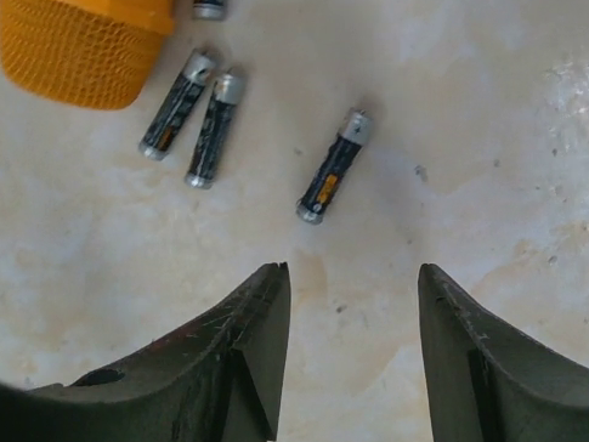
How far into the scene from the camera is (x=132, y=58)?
0.164 m

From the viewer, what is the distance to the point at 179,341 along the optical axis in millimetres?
93

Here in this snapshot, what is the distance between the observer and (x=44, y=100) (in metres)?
0.210

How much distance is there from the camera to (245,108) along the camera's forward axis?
190mm

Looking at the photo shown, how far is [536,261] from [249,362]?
0.400ft

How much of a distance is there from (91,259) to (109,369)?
0.494 feet

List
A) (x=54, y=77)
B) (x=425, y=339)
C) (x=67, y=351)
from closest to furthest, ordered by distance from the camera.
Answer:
(x=425, y=339) < (x=54, y=77) < (x=67, y=351)

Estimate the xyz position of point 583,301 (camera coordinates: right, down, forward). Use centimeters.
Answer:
(10.2, 2.9, 17.4)

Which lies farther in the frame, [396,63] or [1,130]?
[1,130]

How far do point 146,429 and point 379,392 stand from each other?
0.541ft

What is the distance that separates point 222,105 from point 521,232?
112 mm

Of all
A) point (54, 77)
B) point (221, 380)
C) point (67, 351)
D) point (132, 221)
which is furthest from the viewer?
point (67, 351)

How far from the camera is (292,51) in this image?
0.591 ft

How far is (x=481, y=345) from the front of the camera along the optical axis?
0.085m

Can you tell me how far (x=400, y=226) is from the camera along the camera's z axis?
7.30 inches

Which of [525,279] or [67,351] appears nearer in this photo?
[525,279]

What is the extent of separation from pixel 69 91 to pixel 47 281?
0.099m

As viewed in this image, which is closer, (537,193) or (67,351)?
(537,193)

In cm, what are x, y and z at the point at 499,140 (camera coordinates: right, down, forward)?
(6.9, -2.7, 16.9)

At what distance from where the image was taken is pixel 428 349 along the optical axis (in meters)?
0.124

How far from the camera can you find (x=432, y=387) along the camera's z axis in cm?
12.0

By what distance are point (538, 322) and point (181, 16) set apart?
0.548 ft

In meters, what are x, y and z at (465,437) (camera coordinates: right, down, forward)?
(0.027, 0.034, 0.080)
